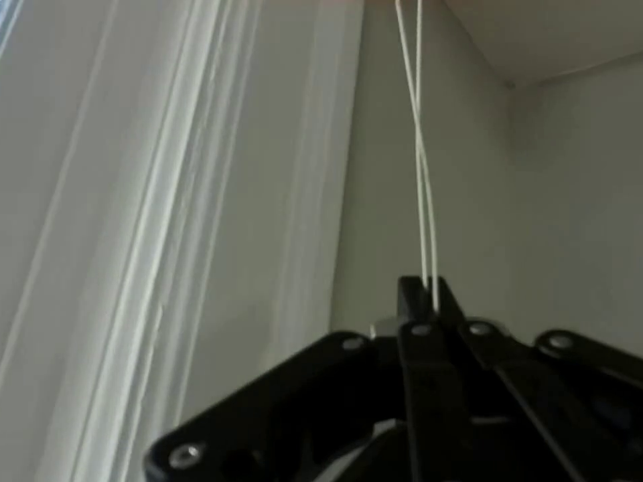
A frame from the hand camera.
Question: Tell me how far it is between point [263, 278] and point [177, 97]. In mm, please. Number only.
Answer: 95

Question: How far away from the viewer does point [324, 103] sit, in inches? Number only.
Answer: 11.5

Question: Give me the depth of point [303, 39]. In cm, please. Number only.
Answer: 28.7

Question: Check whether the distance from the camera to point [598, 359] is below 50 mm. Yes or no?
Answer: no

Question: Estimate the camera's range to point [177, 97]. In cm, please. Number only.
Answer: 23.5

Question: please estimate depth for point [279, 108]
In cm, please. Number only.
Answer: 26.3

